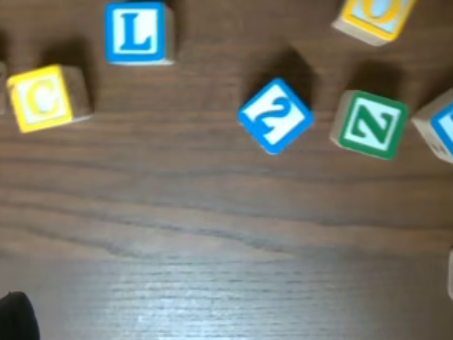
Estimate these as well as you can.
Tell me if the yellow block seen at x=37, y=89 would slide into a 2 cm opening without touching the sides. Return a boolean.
false
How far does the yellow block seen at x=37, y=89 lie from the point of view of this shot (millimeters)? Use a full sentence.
From the viewpoint of this photo, the yellow block seen at x=37, y=89 is 244 mm away.
